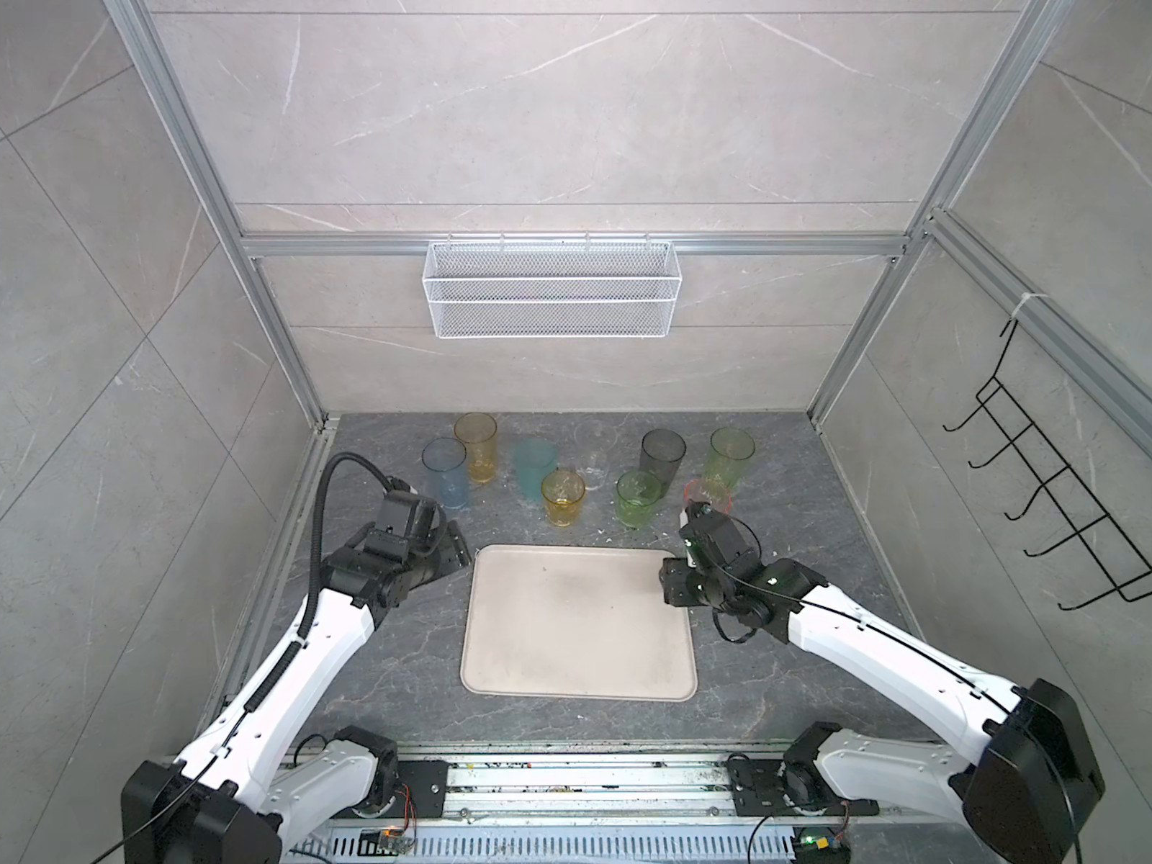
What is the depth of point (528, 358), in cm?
115.9
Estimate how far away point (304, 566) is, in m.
0.98
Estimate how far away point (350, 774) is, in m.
0.60
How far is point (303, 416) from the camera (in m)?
1.23
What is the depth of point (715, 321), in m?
1.08
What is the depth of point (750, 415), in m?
1.24
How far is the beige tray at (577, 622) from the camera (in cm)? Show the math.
Edge pixels: (464, 622), (690, 622)
Physical span: about 39.3 cm
Span in the image = 690 - 464 = 226 px
Focal length: about 520 px
Depth = focal length * physical span / span in the image = 520 * 39.3 / 226 = 90.4 cm
